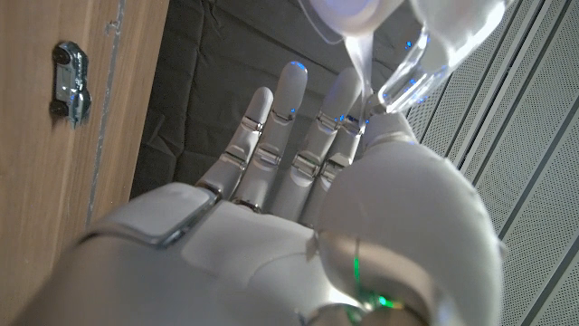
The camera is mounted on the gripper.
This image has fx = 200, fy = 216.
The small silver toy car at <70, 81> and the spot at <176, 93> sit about 42.5 cm from each other.
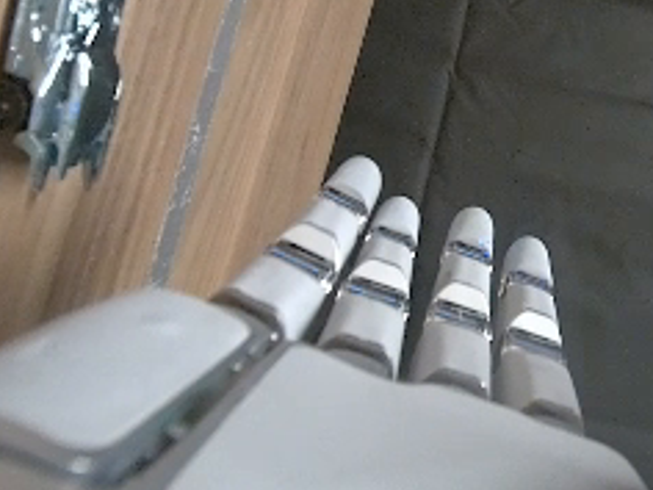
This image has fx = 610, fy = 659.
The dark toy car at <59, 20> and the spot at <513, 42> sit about 46.1 cm from each other.
